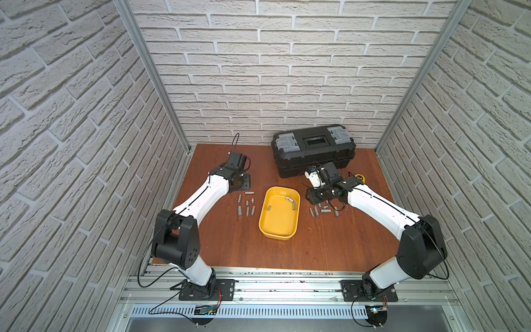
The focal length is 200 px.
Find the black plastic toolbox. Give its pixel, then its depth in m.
(295, 152), 0.974 m
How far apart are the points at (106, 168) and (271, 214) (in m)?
0.655
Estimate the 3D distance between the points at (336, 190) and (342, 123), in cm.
63.8
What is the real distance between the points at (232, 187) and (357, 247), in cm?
61.2
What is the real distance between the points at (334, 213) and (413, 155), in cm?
47.5
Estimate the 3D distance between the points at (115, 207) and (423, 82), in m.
1.355
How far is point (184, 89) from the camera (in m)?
0.978
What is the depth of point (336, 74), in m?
0.921
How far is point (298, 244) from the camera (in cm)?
86.7
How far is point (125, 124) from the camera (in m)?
0.740
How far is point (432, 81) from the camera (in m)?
0.858
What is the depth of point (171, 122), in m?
1.081
